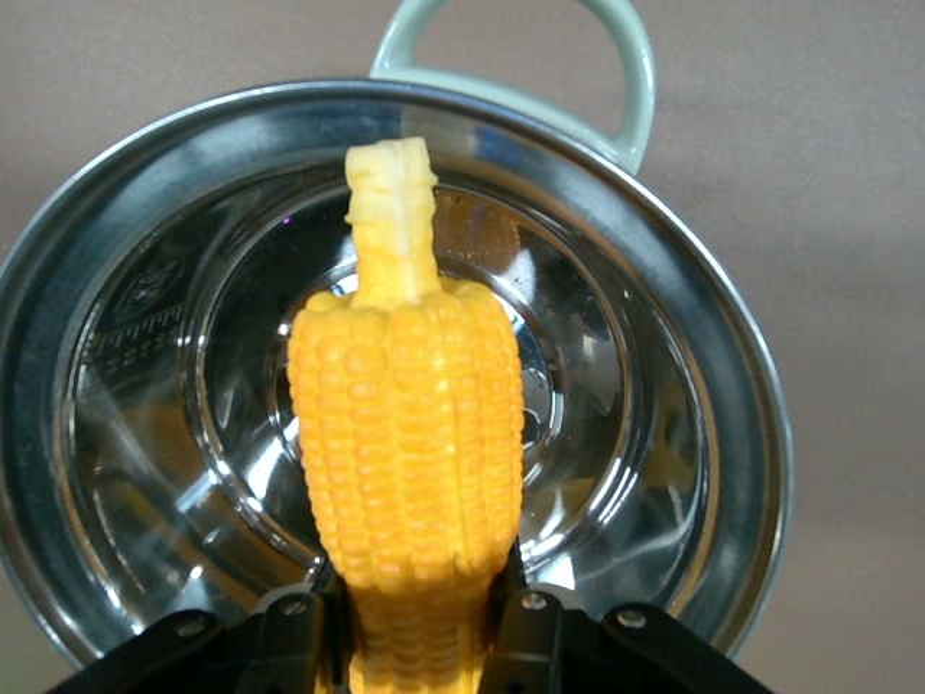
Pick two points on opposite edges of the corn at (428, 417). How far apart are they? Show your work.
True size ≈ 4.9 cm
Edges: (299, 440), (524, 400)
Size in pixels = √((524 - 299)² + (440 - 400)²) = 229 px
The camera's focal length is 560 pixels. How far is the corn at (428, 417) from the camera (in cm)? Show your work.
Distance from the camera = focal length × true size / size in pixels = 560 × 4.9 / 229 = 12.0 cm
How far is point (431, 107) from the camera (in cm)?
12.2
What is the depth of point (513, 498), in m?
0.128
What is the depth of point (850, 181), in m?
0.247
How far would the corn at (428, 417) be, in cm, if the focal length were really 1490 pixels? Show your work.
Distance from the camera = focal length × true size / size in pixels = 1490 × 4.9 / 229 = 31.9 cm
